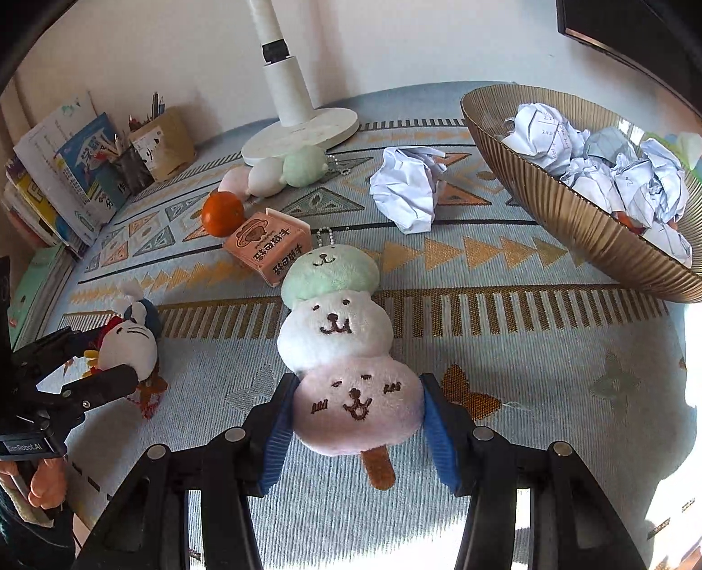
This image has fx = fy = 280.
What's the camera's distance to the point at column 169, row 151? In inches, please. 14.0 inches.
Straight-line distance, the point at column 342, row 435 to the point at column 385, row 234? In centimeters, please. 13.6 centimeters.
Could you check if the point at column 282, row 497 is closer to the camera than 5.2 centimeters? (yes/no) No.
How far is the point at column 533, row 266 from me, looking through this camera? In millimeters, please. 150 millimeters.
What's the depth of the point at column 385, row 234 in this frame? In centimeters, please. 19.0 centimeters.
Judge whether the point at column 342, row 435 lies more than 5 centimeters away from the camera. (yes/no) Yes.
